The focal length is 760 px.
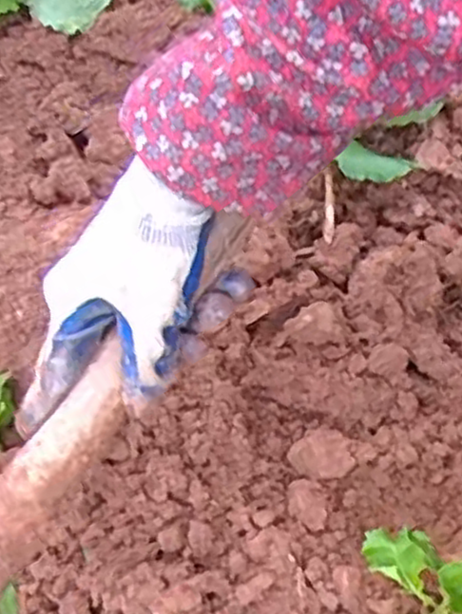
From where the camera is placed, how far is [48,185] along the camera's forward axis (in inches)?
26.93

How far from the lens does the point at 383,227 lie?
2.048 ft

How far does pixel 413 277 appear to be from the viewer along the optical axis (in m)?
0.57

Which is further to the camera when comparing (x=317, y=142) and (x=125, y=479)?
(x=125, y=479)

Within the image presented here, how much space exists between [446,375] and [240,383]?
6.00 inches

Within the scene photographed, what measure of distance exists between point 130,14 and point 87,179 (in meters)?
0.21

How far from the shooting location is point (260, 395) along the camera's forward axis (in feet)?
1.84

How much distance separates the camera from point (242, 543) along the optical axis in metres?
0.51

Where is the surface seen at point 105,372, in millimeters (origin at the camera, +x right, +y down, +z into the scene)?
(-63, 33, 389)

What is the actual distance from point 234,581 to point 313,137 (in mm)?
295

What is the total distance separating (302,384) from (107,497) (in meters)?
0.16

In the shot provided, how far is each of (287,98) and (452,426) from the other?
30.7 cm

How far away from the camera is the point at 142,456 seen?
524 mm

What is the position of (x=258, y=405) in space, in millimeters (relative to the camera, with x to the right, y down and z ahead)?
(20, 74, 562)

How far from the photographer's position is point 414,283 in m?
0.57

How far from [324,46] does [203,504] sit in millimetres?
304

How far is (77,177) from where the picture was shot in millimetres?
701

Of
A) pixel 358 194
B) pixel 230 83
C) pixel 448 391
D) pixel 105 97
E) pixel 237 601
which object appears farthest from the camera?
pixel 105 97

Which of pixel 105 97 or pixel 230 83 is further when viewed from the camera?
pixel 105 97

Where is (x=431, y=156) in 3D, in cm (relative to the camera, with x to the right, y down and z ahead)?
(17.5, -13.2, 65.3)

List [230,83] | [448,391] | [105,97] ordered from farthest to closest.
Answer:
1. [105,97]
2. [448,391]
3. [230,83]

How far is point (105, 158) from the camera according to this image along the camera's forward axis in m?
0.73

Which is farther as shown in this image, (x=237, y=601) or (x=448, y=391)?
(x=448, y=391)
